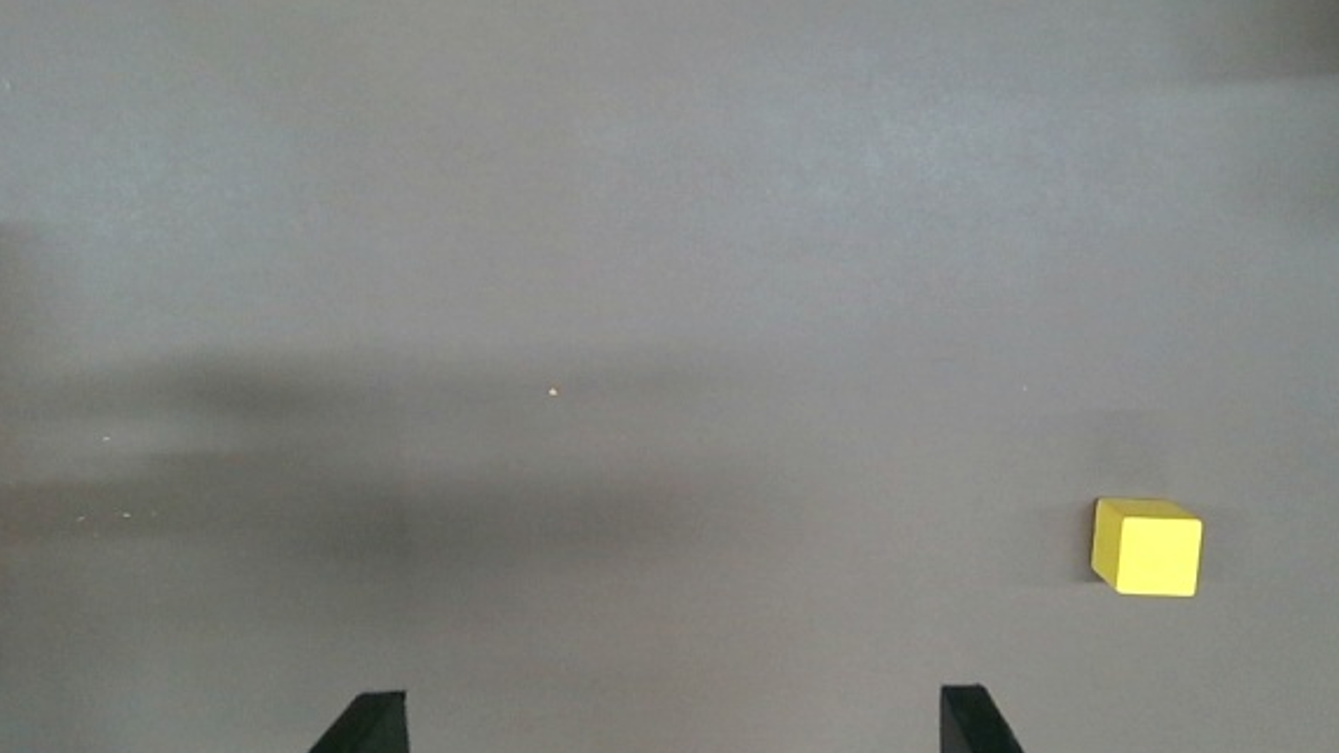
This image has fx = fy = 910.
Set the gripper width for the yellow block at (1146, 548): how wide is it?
About 0.066 m.
